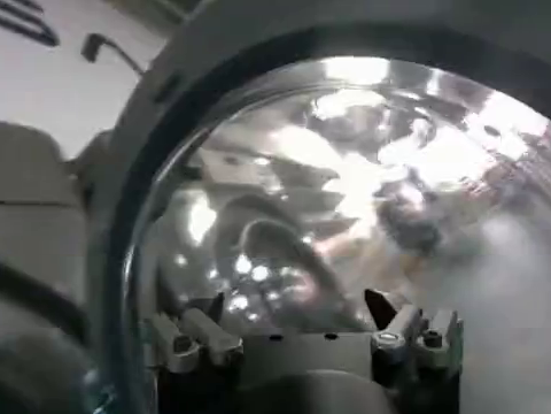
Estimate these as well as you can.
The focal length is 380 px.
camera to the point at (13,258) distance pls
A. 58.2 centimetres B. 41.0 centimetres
B.
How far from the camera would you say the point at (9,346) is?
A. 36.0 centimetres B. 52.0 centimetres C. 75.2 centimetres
A.
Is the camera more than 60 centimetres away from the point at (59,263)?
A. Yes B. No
B.
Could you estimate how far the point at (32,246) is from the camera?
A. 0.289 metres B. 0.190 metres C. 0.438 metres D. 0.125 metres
C.
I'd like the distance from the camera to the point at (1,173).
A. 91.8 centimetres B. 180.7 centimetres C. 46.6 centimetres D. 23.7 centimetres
C.
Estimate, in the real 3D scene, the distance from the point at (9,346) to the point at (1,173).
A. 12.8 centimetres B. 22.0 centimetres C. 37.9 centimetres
B.
